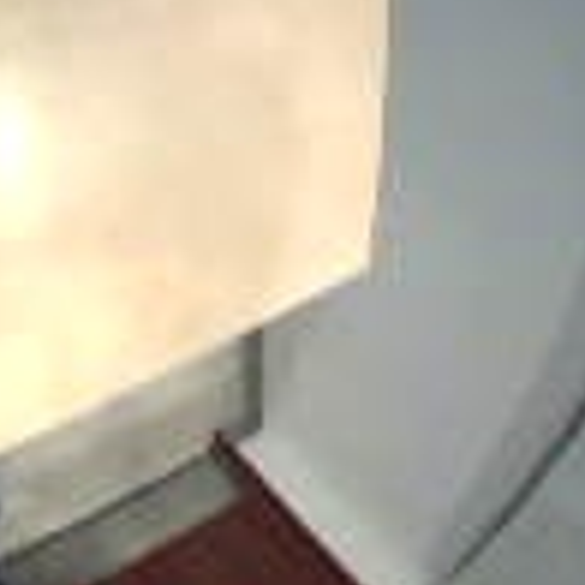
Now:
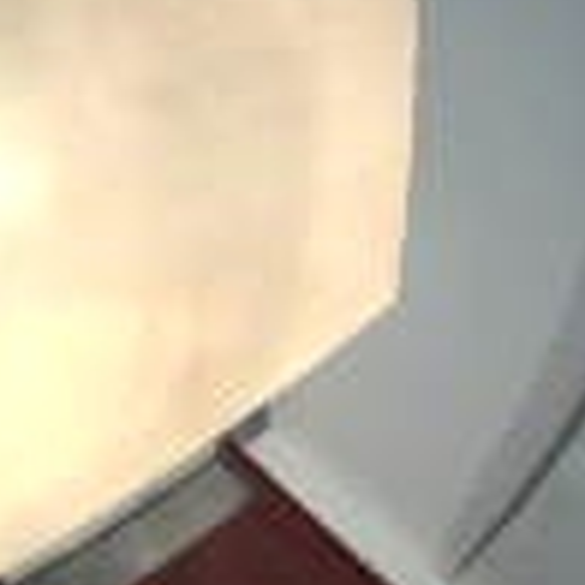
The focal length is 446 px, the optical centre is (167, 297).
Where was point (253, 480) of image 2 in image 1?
[242, 478]
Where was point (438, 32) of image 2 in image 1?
[450, 45]
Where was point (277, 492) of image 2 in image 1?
[265, 492]
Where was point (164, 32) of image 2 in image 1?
[150, 2]
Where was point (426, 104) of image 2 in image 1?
[434, 114]
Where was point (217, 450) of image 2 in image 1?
[209, 445]
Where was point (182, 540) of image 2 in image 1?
[165, 533]
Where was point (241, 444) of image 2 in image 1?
[233, 443]
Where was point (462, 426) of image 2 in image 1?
[450, 438]
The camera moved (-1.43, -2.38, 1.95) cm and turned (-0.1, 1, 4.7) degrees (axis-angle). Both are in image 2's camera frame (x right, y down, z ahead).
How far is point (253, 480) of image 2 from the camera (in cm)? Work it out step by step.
Match in image 1: (242, 478)
Lens distortion: too large to triangulate
Estimated depth ≈ 145.5 cm
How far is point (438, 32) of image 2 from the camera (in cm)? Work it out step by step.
Match in image 1: (450, 45)
Lens distortion: too large to triangulate
Estimated depth ≈ 50.3 cm
